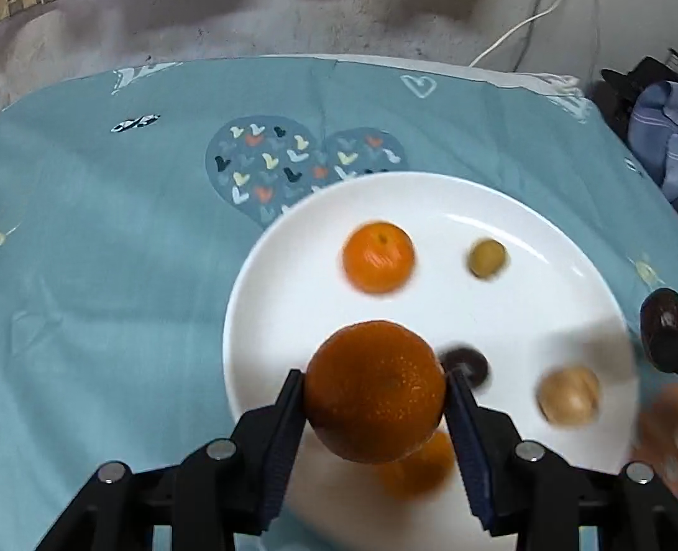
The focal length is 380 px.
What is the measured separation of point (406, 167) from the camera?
1.032ft

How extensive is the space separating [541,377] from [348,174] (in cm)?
21.3

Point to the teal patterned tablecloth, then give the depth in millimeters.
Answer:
(95,234), 247 millimeters

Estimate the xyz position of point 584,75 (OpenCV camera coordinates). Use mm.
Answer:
(772, -654, 917)

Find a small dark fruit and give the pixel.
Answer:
(465, 363)

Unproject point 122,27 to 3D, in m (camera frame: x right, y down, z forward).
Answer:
(-0.542, -0.594, 0.670)

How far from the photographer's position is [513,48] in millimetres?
836

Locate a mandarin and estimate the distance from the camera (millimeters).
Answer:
(375, 390), 99 millimeters

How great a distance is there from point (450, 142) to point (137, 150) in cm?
29.4

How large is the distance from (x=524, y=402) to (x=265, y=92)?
0.361 metres

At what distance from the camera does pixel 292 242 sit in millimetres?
233

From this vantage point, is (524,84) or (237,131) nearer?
(237,131)

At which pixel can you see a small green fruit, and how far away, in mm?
(486, 259), 243 mm

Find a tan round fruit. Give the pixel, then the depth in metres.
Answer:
[568, 397], 0.181 metres

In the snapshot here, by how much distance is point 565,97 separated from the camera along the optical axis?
0.435 metres

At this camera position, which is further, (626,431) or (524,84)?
(524,84)

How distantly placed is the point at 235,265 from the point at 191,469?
190 mm

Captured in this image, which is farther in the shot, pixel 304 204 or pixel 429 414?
pixel 304 204

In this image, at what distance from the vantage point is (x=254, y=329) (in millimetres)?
201

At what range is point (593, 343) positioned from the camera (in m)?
0.219

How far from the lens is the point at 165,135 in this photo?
313 millimetres

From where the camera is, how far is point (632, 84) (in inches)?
29.11

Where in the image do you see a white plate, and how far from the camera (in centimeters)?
(530, 234), 26.2 centimeters
